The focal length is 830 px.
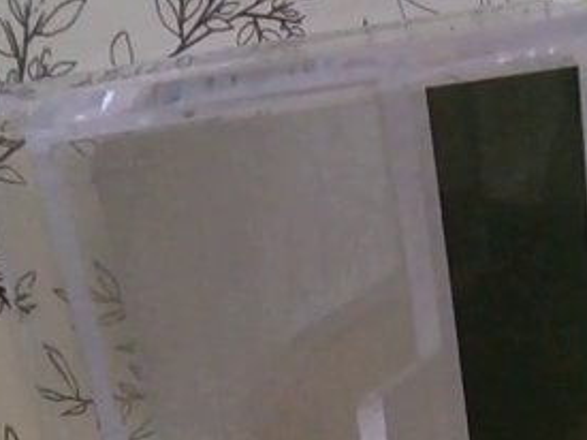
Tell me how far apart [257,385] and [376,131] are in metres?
0.030

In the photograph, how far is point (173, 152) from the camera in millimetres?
88

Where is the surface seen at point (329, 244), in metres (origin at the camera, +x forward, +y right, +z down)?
(0.081, 0.004, 0.003)

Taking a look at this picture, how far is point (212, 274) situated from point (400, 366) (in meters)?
0.022

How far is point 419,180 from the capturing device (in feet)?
0.253

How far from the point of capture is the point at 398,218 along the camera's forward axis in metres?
0.078

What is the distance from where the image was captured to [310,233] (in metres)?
0.081

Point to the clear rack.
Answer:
(255, 342)

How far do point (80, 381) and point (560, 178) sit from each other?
0.191 feet

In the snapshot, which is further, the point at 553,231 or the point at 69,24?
the point at 69,24

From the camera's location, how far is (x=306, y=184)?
8.1 centimetres

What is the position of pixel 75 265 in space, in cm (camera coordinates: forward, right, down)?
(9.5, -2.5, 0.5)

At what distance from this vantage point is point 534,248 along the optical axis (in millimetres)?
74

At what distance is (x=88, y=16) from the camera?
0.312 ft

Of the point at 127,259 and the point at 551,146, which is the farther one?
the point at 127,259

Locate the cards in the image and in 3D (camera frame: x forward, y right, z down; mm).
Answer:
(532, 342), at (76, 22, 11)

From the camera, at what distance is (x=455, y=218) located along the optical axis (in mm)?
76
